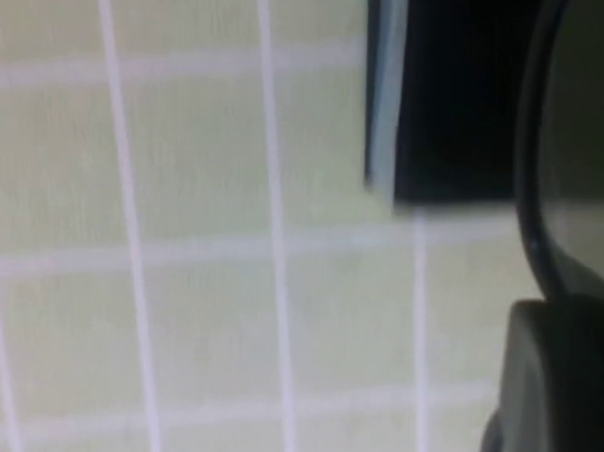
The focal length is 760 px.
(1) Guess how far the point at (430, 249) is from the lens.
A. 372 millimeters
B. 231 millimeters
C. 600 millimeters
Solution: B
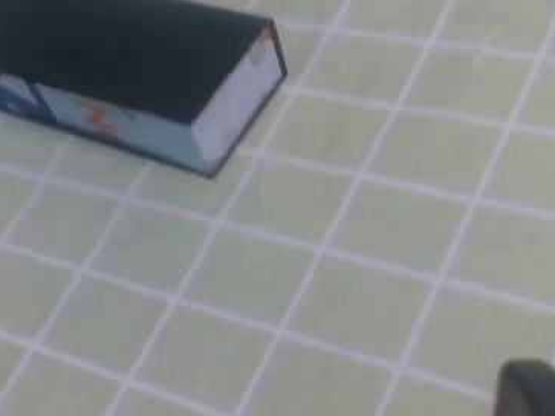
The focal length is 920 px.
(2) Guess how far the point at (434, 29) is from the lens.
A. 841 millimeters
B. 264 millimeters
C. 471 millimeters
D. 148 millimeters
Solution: C
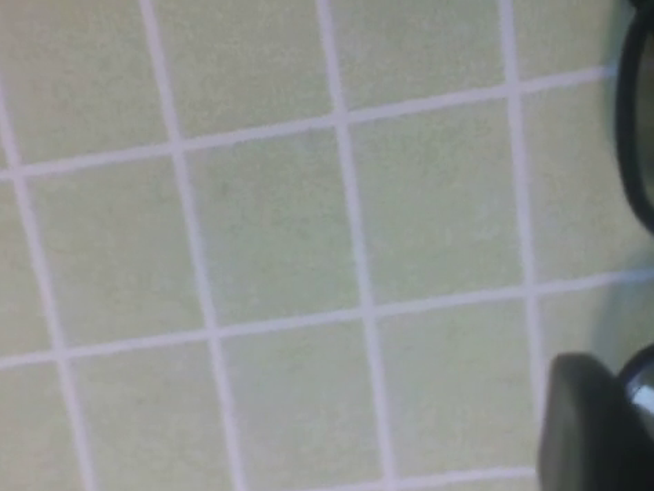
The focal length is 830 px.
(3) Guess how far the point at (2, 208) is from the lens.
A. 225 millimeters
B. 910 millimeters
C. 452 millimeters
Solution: A
